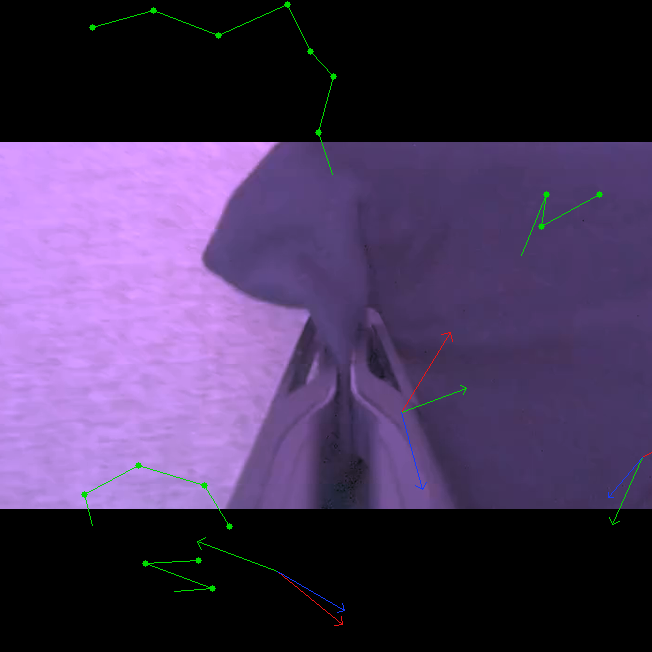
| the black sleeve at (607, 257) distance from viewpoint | 117mm |
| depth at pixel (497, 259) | 118mm |
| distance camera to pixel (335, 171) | 120mm |
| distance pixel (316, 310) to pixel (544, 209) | 70mm |
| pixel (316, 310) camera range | 102mm |
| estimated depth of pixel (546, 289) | 115mm |
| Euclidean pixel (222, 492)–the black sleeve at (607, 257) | 113mm |
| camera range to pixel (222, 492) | 104mm |
